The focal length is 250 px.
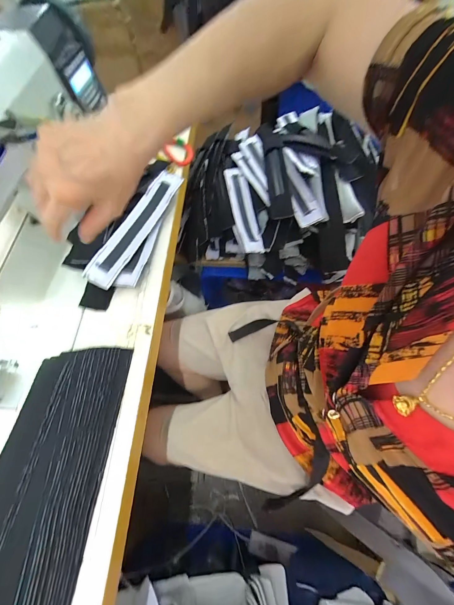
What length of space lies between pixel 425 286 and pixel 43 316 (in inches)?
19.53

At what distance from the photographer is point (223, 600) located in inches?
16.53

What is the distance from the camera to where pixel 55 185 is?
0.21 m

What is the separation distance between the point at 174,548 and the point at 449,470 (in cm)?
102.8

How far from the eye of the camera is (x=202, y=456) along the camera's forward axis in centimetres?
46.7

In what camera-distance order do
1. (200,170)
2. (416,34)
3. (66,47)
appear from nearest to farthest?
(416,34) → (66,47) → (200,170)

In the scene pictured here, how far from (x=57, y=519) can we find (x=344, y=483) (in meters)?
0.39

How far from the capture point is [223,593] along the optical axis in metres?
0.42

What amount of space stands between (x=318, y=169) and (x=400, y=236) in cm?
42.2

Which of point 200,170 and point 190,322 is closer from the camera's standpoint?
point 190,322

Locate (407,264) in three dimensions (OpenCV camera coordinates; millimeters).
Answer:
(137, -29, 187)

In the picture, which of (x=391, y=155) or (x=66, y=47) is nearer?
(x=391, y=155)

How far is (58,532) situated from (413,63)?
55.1cm

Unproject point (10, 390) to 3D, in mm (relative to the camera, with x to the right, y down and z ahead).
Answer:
(-309, 126, 353)

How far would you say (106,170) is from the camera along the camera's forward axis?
0.21 metres

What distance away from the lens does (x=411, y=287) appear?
19.2 cm

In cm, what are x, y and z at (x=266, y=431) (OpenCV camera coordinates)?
(7.0, 23.1, 44.3)

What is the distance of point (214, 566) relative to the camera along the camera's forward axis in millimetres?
759

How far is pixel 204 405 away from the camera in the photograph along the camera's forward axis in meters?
0.53

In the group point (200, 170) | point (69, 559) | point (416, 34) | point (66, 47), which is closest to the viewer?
point (416, 34)

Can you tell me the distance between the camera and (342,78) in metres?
0.27

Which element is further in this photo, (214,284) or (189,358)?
(214,284)

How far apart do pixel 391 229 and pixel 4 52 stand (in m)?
0.55
